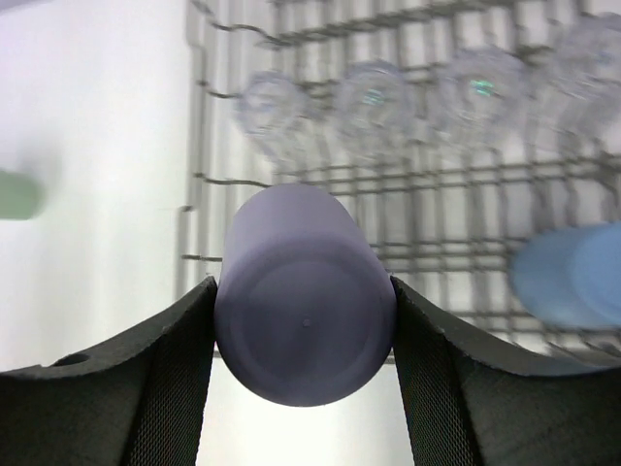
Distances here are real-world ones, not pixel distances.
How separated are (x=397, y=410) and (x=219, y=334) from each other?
307 millimetres

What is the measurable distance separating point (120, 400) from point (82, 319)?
0.505 meters

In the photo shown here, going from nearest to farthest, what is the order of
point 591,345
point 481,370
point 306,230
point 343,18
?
point 481,370 → point 306,230 → point 591,345 → point 343,18

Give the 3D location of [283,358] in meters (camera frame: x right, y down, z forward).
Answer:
(-0.008, 0.040, 0.123)

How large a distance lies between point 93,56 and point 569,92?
592mm

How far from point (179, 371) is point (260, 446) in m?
0.362

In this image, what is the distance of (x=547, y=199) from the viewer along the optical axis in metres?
0.352

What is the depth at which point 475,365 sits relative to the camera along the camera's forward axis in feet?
0.227

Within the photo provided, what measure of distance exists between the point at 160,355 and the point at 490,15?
1.483 feet

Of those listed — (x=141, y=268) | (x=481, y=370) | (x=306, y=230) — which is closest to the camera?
(x=481, y=370)

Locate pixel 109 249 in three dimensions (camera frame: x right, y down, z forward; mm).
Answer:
(-262, 21, 495)

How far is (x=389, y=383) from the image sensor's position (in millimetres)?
374

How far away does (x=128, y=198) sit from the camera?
1.625 ft

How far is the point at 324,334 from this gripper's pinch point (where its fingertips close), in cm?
3.1

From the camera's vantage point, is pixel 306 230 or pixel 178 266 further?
pixel 178 266

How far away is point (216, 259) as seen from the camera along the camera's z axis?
446 millimetres

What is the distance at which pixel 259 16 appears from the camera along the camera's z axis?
0.468 meters

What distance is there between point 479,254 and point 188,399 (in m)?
0.326

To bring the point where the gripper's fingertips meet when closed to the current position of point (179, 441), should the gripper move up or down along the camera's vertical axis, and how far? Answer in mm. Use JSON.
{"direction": "down", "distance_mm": 33}

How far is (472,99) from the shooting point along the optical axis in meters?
0.296

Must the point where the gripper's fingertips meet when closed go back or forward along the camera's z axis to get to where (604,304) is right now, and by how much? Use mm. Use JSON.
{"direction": "forward", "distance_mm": 65}

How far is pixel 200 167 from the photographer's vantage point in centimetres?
46.9

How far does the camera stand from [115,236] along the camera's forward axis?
494 millimetres

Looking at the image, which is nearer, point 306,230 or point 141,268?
point 306,230

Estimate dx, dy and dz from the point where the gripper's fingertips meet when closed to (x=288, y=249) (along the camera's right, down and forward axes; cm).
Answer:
(-0.4, -1.6, -3.4)

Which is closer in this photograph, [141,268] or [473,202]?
[473,202]

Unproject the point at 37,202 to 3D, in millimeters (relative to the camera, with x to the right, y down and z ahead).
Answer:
(-388, -45, 537)
